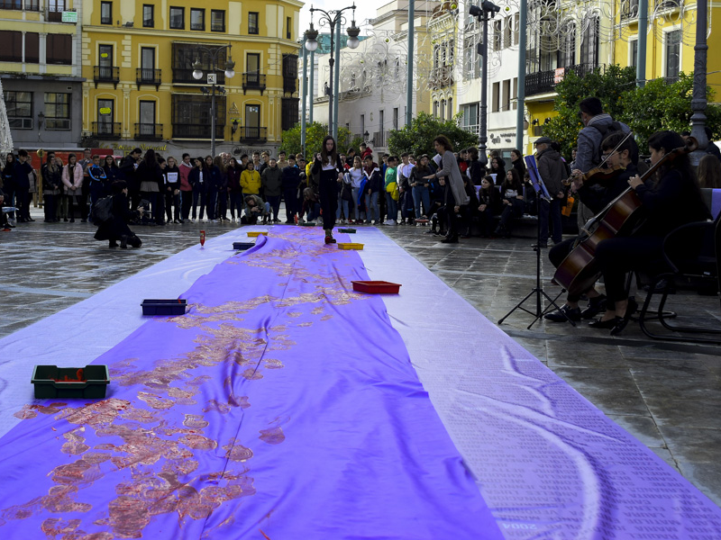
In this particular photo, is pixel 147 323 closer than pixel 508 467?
No

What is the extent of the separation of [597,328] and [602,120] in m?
2.66

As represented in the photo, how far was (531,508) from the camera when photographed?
3.47 meters

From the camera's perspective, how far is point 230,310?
7.88 metres

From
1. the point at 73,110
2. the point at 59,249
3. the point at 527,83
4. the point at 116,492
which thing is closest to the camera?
the point at 116,492

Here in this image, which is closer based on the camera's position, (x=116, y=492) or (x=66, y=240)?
(x=116, y=492)

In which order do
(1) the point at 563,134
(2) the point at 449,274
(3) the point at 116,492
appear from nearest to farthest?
1. (3) the point at 116,492
2. (2) the point at 449,274
3. (1) the point at 563,134

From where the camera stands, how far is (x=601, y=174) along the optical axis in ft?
26.8

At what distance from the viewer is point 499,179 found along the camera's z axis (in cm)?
1941

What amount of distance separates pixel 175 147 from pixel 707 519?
5887 cm

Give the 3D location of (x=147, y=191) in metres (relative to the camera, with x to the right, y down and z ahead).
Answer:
(-5.01, -1.85, 21.90)

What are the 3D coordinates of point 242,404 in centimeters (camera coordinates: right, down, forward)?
(-60, 68, 474)

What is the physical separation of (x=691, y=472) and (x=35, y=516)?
2.64 metres

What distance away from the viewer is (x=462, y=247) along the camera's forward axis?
16053 millimetres

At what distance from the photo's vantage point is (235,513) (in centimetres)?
330

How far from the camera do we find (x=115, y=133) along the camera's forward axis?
59.3 m

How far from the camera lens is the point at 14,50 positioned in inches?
2199

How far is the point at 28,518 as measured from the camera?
126 inches

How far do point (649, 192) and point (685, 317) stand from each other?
1.71 m

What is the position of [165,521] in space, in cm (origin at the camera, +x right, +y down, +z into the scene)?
(-67, 87, 321)

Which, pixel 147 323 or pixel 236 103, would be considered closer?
pixel 147 323

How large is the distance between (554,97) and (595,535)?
38031 millimetres

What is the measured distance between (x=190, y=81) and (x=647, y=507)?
198 feet
